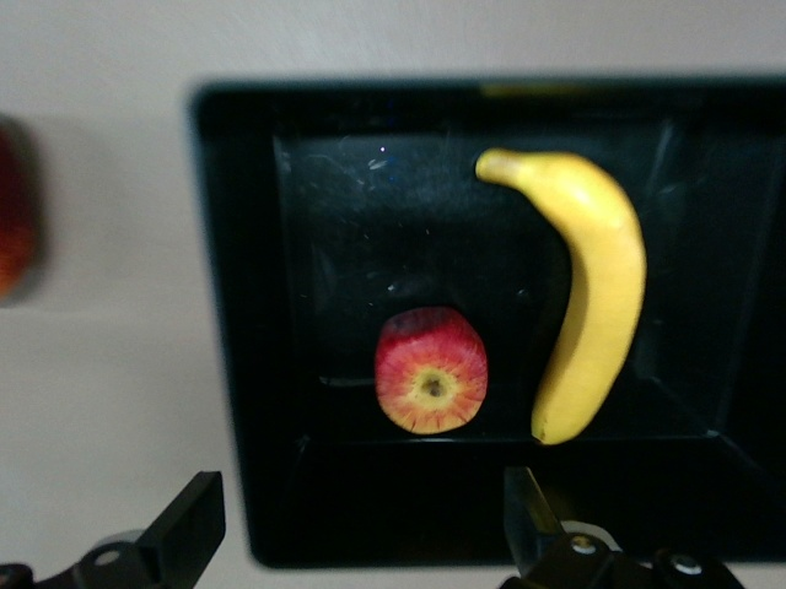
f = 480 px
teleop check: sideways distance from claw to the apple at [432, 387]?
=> 3.0 cm right
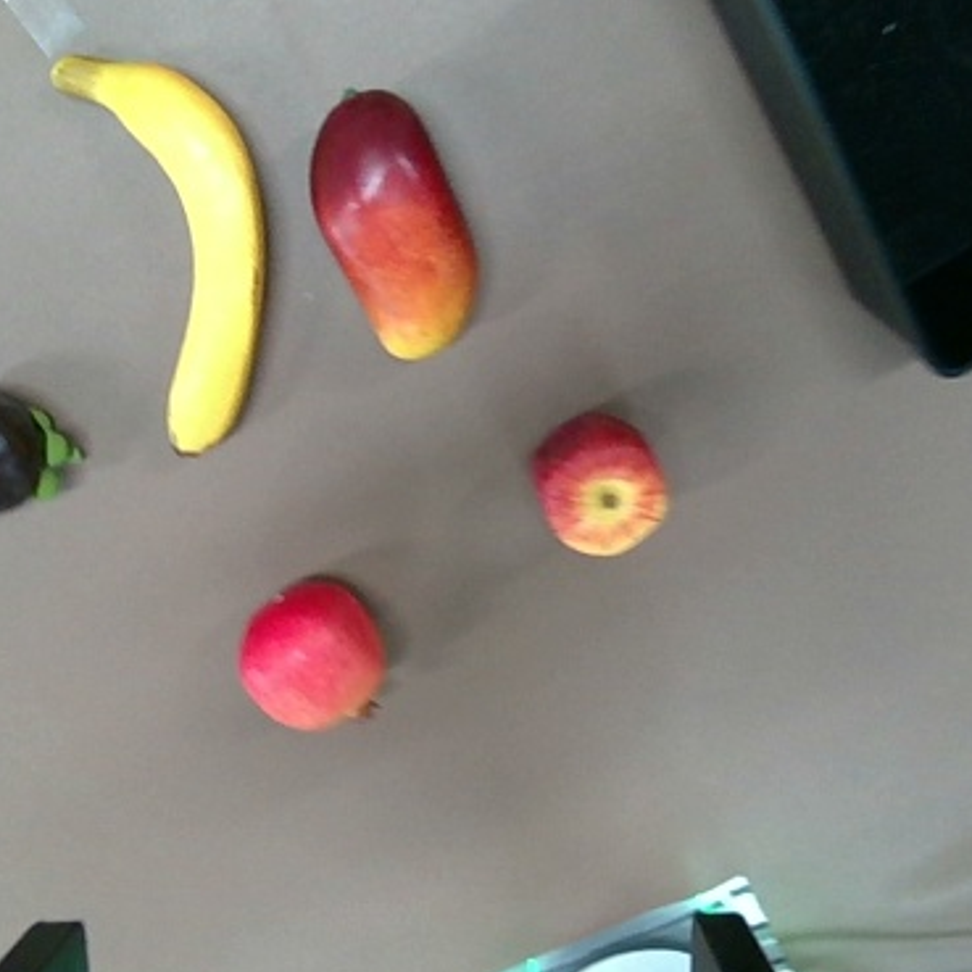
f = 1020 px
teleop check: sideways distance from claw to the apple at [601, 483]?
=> 7.9 cm right
